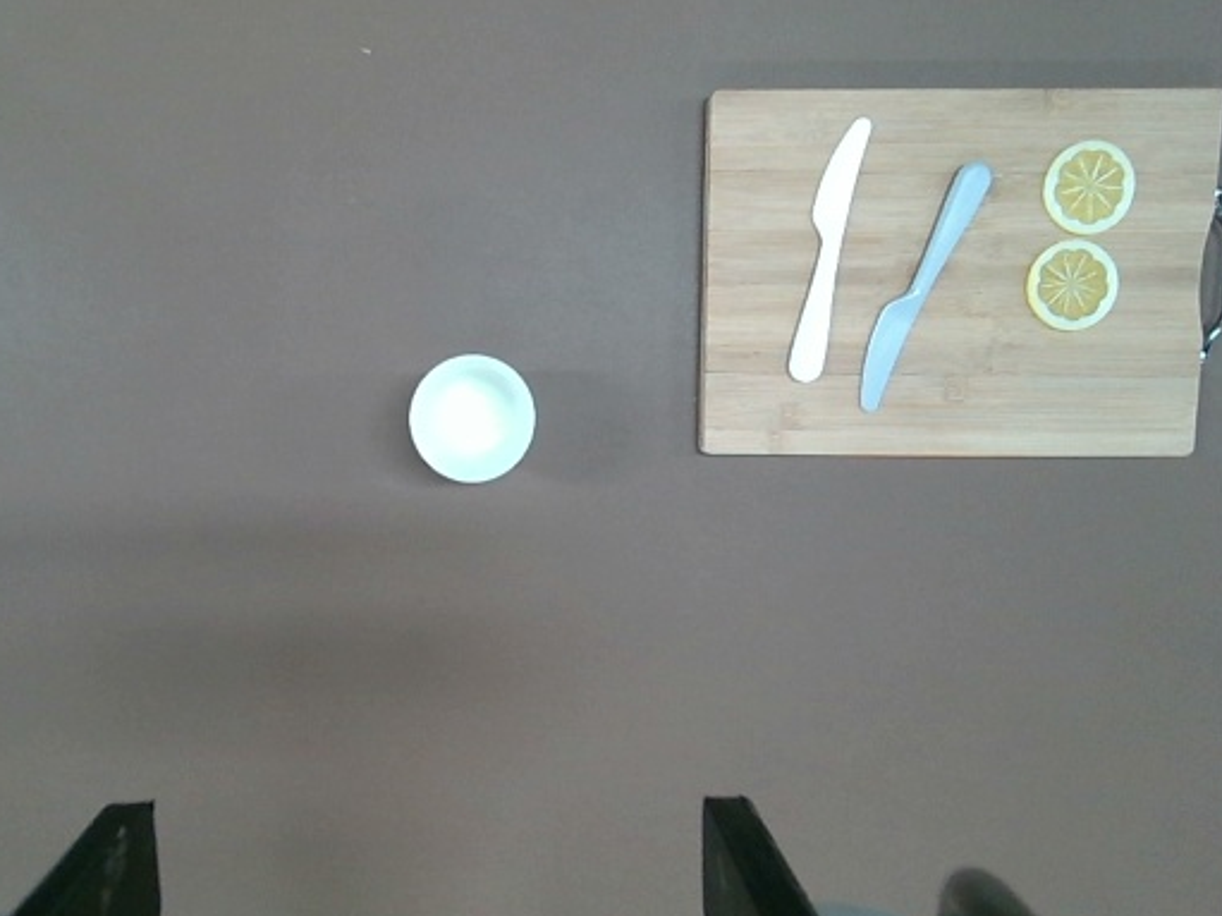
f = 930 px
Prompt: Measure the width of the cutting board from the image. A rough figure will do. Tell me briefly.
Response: Measured across, the cutting board comes to 33 cm.

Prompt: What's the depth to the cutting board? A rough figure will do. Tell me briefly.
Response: The range from the camera to the cutting board is 62 cm.

